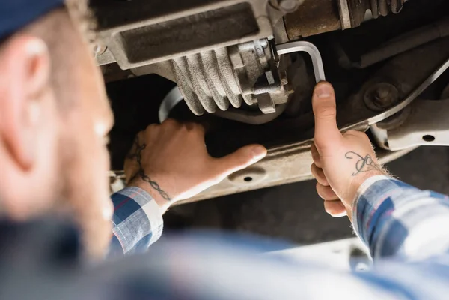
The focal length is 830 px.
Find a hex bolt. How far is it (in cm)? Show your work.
Position in the image: (381, 96)
Edge pixels: (364, 100), (398, 91)
Size in the image = √((398 - 364)² + (100 - 91)²) = 35 px
Actual size ≈ 4.8 cm
Distance = focal length × actual size / size in the image = 830 × 4.8 / 35 = 113.8 cm
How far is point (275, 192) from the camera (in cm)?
134.1
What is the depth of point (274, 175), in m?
1.190
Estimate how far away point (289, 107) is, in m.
1.178
